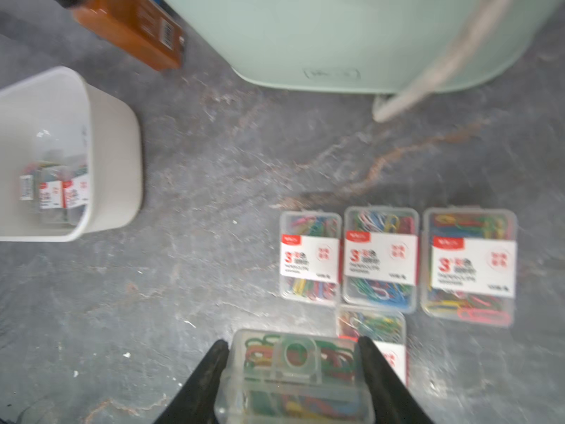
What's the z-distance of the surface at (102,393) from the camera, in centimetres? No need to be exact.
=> around 33 cm
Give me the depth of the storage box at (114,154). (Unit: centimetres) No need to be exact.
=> around 26 cm
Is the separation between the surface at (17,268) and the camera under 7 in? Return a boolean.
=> false
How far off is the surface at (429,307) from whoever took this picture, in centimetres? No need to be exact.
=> around 16 cm
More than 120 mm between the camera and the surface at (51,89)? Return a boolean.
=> true
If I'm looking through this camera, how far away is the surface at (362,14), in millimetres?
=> around 109 mm
